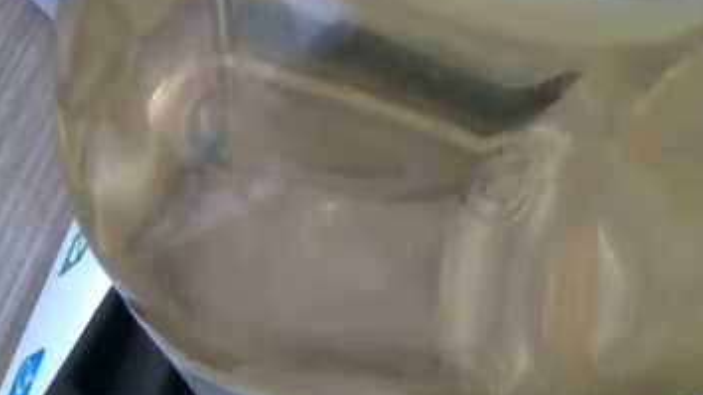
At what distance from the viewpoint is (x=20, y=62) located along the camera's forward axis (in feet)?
0.786

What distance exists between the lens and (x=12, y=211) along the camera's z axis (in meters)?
0.208

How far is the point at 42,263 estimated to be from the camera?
0.681 feet

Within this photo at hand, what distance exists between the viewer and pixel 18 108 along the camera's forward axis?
9.02 inches
